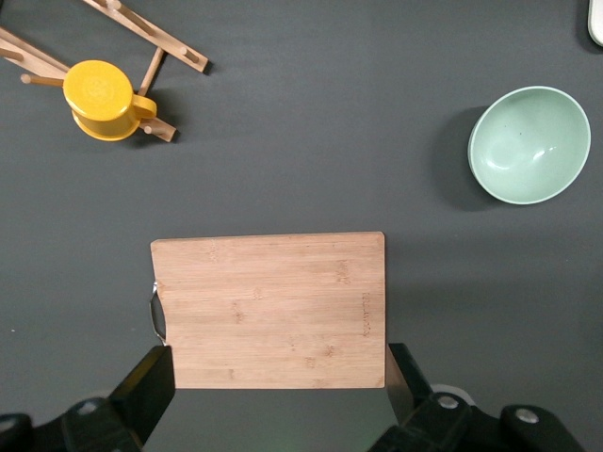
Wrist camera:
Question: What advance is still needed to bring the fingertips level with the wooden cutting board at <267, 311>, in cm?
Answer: Something like 36.3 centimeters.

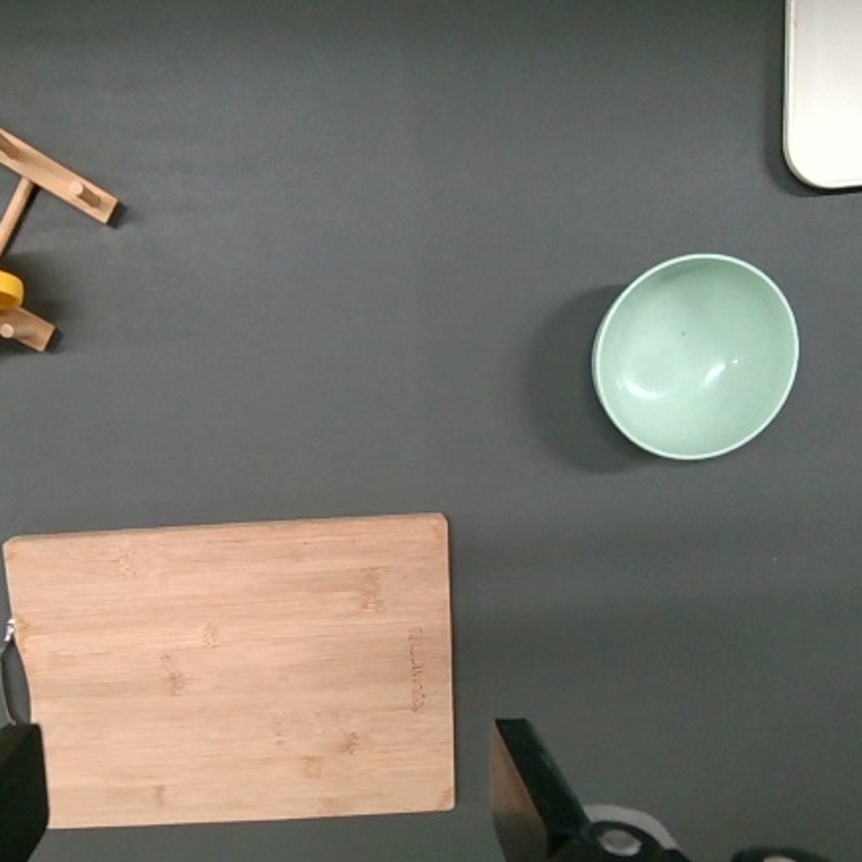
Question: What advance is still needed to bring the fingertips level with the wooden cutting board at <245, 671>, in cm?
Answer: Something like 41.2 centimeters.

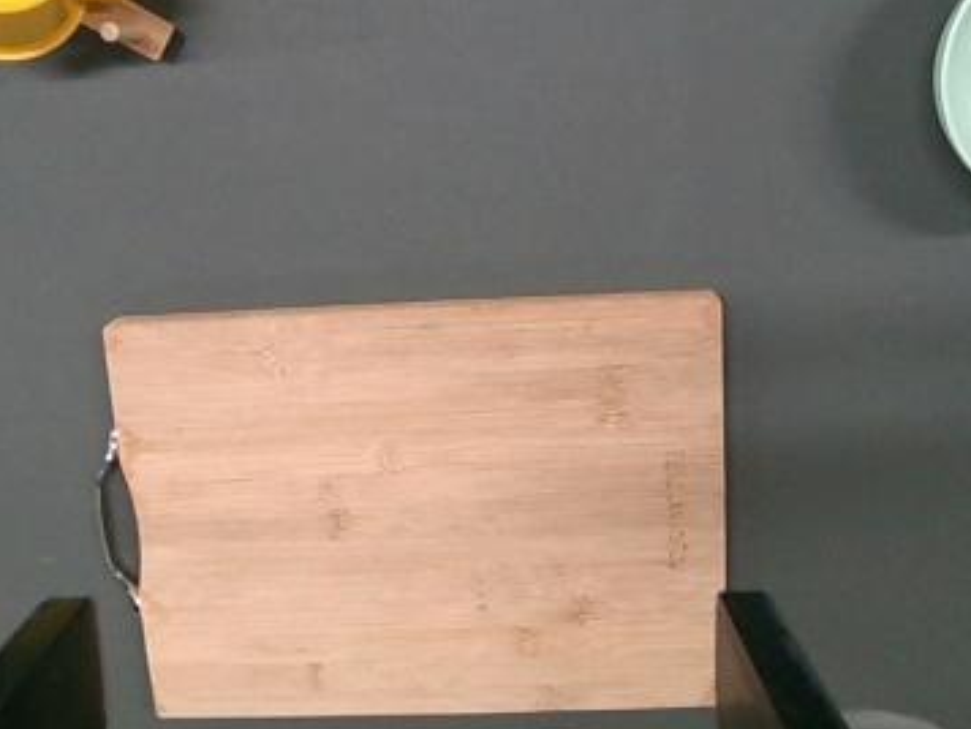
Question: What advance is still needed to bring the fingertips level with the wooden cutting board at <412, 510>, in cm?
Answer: Something like 40.9 centimeters.

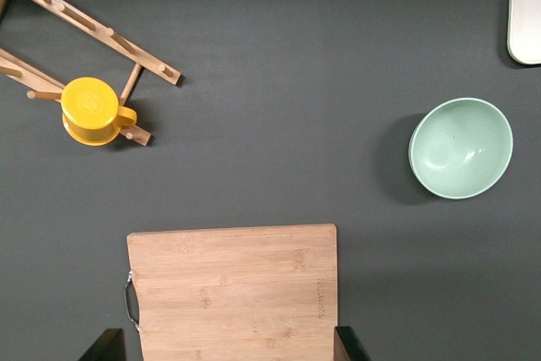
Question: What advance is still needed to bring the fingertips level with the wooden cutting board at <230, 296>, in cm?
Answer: Something like 40.9 centimeters.

